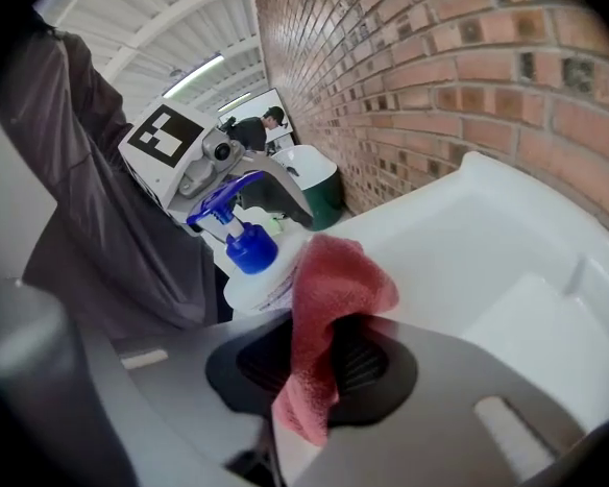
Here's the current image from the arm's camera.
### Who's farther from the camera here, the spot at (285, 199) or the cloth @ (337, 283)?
The spot at (285, 199)

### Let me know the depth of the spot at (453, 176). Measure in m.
0.211 metres

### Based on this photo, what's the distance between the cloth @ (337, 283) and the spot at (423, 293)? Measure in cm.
15.5 centimetres

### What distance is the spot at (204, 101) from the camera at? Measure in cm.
325.8 centimetres

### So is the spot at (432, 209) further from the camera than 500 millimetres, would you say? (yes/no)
No

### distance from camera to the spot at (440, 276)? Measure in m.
0.157 metres

